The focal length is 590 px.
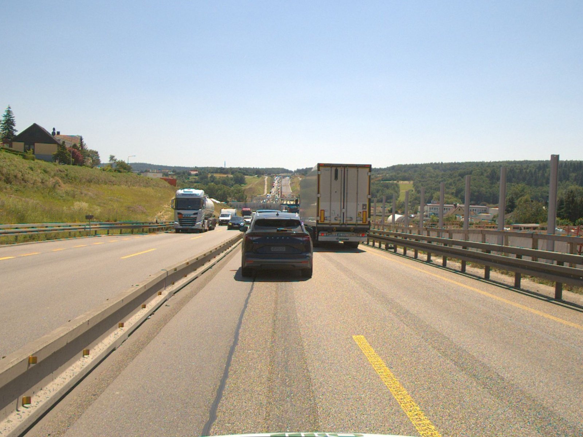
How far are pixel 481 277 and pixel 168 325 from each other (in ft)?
34.2

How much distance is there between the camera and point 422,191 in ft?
139

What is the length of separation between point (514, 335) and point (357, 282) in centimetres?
654

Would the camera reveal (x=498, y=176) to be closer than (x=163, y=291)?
No

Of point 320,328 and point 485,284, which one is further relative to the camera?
point 485,284

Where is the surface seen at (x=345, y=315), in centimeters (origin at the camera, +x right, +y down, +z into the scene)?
(85, 145, 931)

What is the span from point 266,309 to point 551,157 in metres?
16.6

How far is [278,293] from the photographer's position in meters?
11.8

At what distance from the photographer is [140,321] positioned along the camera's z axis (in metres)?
7.88

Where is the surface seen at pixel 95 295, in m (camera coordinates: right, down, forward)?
(-3.75, 1.41, 11.23)

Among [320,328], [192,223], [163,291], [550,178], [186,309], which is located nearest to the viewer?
[320,328]

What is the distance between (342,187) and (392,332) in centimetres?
2016

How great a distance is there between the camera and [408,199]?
156 feet

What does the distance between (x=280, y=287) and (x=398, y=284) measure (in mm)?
2894

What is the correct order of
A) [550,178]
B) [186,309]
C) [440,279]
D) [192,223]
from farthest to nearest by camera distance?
[192,223] > [550,178] > [440,279] > [186,309]

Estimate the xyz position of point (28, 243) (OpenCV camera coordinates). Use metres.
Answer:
(-13.53, 1.21, 30.19)

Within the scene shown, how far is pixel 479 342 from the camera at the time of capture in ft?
24.3

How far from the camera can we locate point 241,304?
10.3 meters

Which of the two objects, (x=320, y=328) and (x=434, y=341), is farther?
(x=320, y=328)

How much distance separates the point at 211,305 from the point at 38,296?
11.5ft

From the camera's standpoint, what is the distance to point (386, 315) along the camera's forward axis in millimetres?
9394

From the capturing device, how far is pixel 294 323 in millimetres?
8470

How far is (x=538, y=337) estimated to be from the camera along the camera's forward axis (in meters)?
7.88
